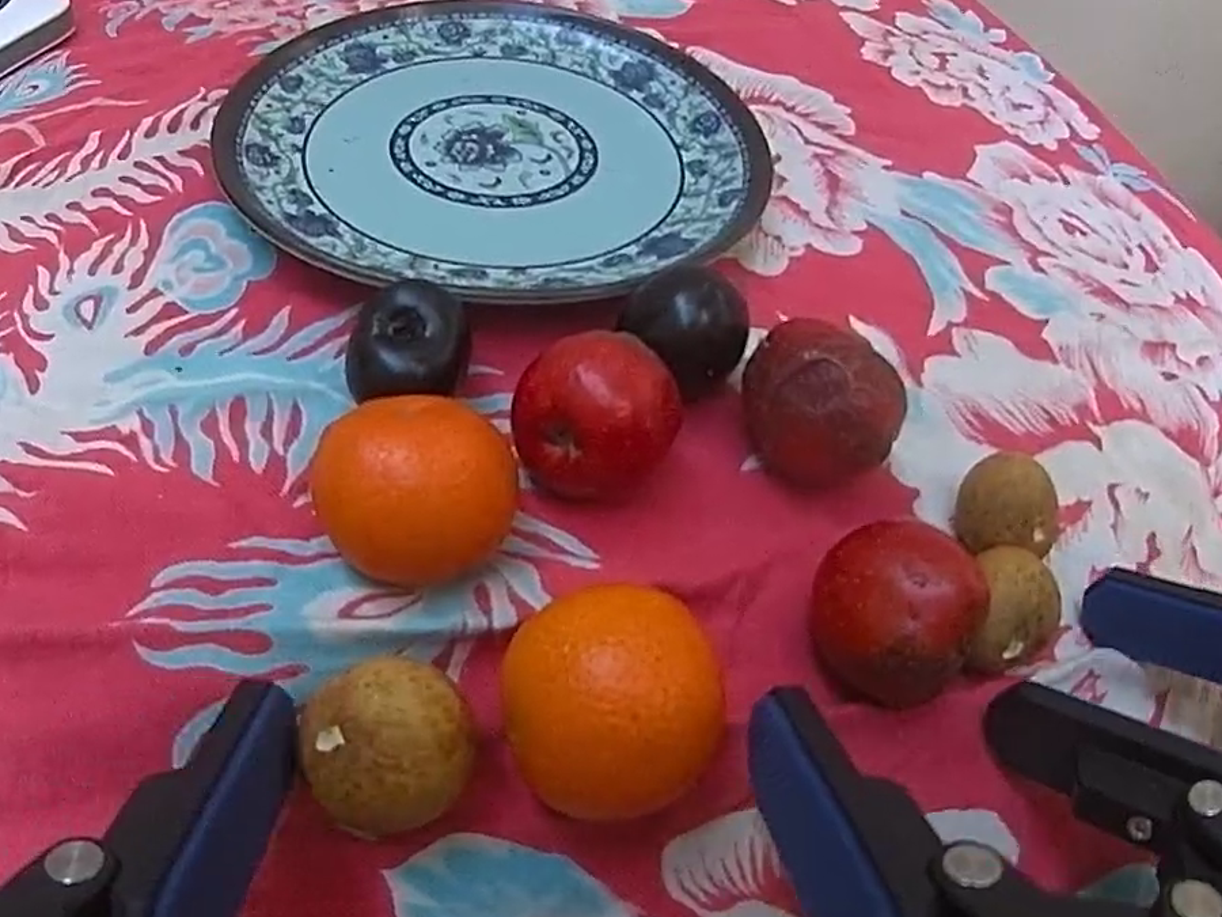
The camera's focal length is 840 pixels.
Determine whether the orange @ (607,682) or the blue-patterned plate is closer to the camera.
the orange
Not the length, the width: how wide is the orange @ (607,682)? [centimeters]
3.1 centimeters
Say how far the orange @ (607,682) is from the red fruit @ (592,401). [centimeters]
5.1 centimeters
